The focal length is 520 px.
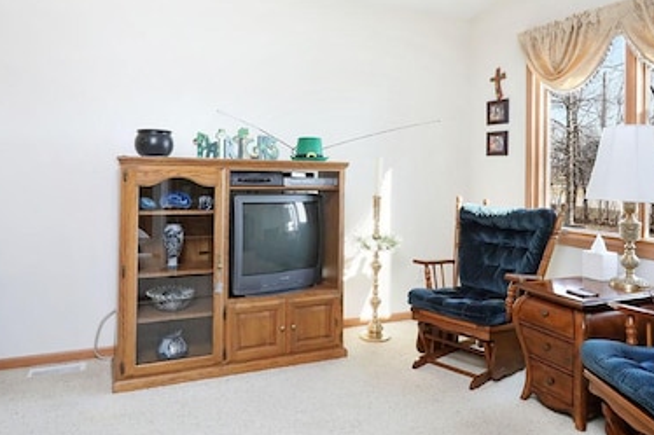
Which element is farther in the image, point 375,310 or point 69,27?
point 375,310

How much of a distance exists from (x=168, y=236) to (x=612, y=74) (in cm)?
317

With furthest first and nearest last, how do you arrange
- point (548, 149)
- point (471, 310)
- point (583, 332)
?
1. point (548, 149)
2. point (471, 310)
3. point (583, 332)

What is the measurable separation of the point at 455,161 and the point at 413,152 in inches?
17.4

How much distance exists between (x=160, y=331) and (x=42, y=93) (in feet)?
5.55

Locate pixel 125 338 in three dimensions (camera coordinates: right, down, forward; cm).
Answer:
(-116, 68, 311)

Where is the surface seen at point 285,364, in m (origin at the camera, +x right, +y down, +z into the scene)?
(-0.26, 0.95, 3.53)

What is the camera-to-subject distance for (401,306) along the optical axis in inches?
181

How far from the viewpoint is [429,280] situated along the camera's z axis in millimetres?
3759

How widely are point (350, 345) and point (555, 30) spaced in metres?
2.78

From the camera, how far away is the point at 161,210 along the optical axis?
10.6ft

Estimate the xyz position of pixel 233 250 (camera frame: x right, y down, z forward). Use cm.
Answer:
(-59, 20, 336)

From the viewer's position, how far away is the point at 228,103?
3805 millimetres

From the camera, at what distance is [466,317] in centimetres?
322

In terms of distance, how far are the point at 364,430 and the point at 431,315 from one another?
39.0 inches

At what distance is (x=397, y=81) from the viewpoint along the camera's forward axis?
4.39 metres

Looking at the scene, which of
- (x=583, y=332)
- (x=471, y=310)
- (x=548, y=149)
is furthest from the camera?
(x=548, y=149)

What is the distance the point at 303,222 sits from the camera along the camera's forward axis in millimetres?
3599

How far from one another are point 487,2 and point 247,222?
2.83 metres

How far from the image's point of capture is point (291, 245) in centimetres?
357

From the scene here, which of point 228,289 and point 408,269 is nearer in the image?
point 228,289

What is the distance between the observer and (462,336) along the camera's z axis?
11.9 feet

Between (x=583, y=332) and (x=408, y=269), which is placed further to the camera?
(x=408, y=269)
